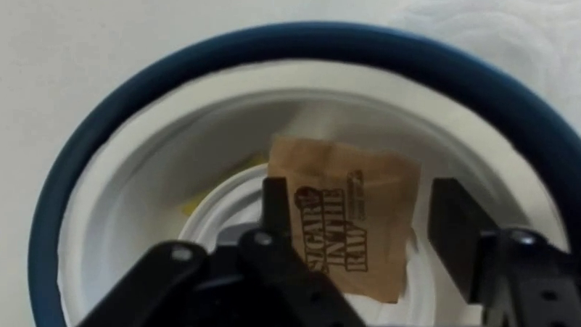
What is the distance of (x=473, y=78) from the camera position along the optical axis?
0.142 meters

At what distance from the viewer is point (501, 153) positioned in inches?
5.61

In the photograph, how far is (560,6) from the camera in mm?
180

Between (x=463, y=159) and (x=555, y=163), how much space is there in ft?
0.077

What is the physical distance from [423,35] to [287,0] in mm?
49

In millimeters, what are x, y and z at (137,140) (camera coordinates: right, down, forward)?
(-45, -7, 153)

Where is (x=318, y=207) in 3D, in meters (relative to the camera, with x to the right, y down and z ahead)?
(0.008, 0.013, 0.163)

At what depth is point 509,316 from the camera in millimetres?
100

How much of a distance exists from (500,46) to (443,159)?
55mm

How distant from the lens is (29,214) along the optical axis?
0.759 ft

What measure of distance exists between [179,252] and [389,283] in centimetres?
8.4

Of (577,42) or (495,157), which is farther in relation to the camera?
(577,42)

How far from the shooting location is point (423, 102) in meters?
0.139

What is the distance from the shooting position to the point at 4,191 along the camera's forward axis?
22.8 centimetres

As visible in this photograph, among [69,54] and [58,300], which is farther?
[69,54]

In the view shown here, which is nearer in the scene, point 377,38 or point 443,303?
point 377,38

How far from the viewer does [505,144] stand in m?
0.142

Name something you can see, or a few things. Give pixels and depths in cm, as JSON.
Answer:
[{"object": "brown packet", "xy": [348, 220], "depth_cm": 16.4}, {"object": "bowl", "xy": [324, 40], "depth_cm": 14.1}]
